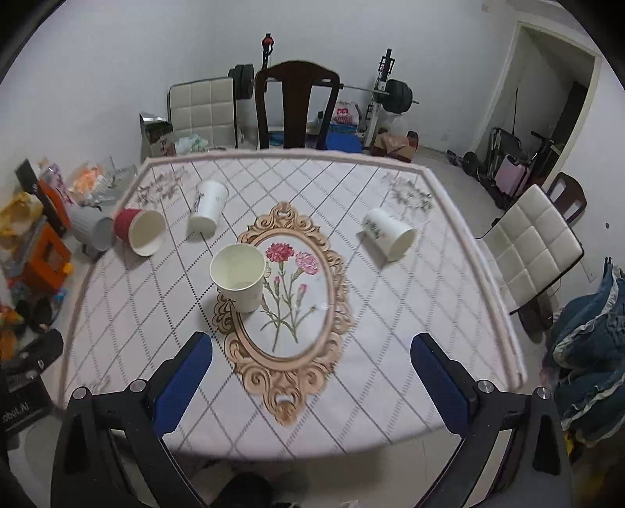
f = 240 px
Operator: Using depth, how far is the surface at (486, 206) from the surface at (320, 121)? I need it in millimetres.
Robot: It's about 1863 mm.
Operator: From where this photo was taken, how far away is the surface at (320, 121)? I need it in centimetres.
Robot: Close to 181.3 cm.
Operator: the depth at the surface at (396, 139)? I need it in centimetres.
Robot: It's 181.5 cm away.
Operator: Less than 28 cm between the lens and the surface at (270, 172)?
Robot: no
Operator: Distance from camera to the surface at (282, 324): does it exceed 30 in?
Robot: no
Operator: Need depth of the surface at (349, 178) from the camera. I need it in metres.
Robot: 0.574 m or so.
